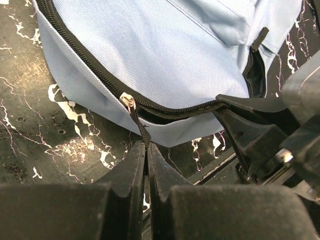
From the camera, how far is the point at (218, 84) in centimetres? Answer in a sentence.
Along the camera's viewing axis, the point at (218, 84) is 26.4 centimeters out.
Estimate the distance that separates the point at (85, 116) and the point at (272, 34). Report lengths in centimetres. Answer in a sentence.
The direct distance between the point at (85, 116) and the point at (272, 34) works out to 30.9 centimeters.
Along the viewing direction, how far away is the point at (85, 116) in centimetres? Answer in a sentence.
The point at (85, 116) lies at roughly 26.5 centimeters from the camera.
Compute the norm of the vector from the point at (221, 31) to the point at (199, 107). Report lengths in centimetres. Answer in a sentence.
From the point at (221, 31) to the point at (199, 107) it is 16.2 centimeters.
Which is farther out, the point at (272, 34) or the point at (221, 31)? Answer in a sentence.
From the camera's viewpoint, the farther of the point at (272, 34) and the point at (221, 31) is the point at (272, 34).
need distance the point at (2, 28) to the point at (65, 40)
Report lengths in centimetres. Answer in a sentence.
As the crow flies, the point at (2, 28) to the point at (65, 40) is 12.0 centimeters.
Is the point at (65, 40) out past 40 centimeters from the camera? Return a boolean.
false
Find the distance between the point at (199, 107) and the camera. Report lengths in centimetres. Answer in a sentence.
In camera coordinates, the point at (199, 107) has a depth of 18.6 centimeters.
